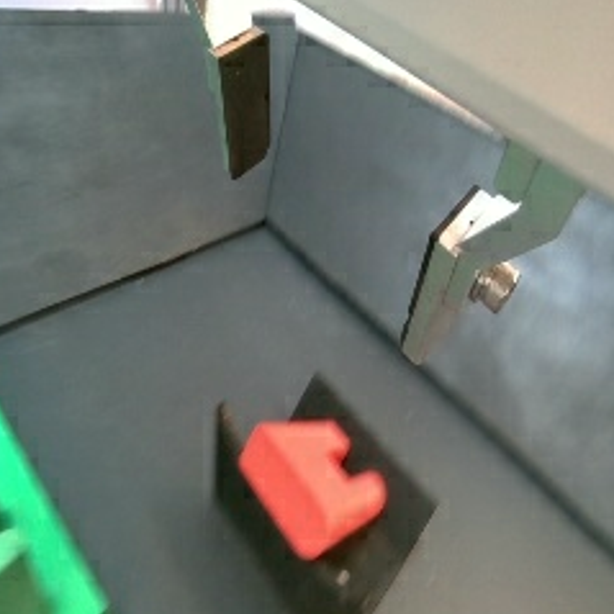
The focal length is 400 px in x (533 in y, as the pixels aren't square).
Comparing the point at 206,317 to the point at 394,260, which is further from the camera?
the point at 394,260

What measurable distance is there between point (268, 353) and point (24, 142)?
0.877ft

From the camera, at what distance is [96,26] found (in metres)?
0.410

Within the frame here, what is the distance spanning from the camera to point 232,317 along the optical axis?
0.416 m

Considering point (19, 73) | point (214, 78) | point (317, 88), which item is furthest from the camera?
point (317, 88)

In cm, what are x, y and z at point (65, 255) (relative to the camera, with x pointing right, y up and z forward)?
(-23.0, 3.7, 37.5)

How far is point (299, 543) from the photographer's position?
0.212 m

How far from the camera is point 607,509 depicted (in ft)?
1.086

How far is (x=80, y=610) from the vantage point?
19.0 cm

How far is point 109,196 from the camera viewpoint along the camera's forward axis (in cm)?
40.4

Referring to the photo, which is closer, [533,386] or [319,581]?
[319,581]

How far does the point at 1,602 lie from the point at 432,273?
7.43 inches

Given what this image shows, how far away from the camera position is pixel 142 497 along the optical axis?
11.07 inches

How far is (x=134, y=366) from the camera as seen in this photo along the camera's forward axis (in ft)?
1.153

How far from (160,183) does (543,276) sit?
39.9cm

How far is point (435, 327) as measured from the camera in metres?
0.126

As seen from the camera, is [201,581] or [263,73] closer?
[263,73]

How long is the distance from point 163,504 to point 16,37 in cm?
34.5

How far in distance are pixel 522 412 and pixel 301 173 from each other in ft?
1.068

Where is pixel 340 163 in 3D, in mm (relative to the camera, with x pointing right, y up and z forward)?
(41, 134, 504)

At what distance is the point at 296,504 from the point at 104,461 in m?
0.164

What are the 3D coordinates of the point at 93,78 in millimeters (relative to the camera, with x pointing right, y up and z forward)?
(-217, 174, 403)

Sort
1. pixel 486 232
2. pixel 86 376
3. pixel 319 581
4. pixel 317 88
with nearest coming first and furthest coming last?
pixel 486 232
pixel 319 581
pixel 86 376
pixel 317 88
